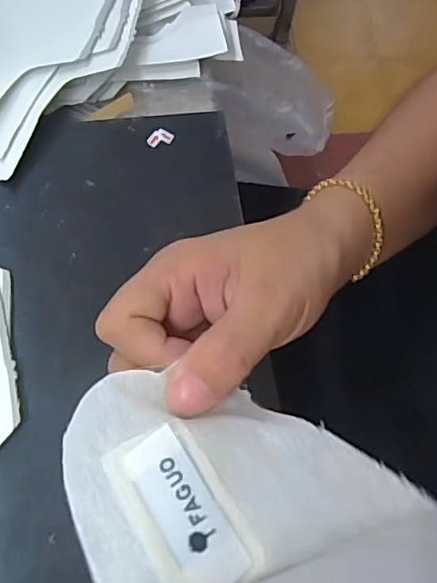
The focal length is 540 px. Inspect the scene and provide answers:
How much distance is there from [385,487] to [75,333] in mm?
195

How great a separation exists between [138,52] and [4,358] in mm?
239

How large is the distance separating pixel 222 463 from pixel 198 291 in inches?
2.49

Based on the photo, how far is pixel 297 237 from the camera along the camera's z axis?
238 mm

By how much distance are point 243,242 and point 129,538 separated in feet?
0.391

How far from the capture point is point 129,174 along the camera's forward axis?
13.73 inches

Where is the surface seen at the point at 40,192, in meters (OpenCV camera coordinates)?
(-0.119, -0.066, 0.335)

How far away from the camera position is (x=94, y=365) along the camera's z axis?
0.323 m

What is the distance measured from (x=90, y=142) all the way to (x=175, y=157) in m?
0.059

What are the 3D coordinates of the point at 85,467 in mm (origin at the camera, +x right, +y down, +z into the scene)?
(-47, 59, 187)

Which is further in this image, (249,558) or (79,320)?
(79,320)

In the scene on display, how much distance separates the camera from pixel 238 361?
0.658 feet

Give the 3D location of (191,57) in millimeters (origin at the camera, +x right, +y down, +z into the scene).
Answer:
(-21, -174, 379)

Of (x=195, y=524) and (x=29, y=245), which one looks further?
(x=29, y=245)

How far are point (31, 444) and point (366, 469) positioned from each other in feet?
0.621

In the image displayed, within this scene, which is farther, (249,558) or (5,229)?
(5,229)

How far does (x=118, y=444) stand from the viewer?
189mm

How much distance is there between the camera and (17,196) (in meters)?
0.331

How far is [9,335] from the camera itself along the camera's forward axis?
311mm

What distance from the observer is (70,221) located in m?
0.336

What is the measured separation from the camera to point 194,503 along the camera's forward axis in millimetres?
180
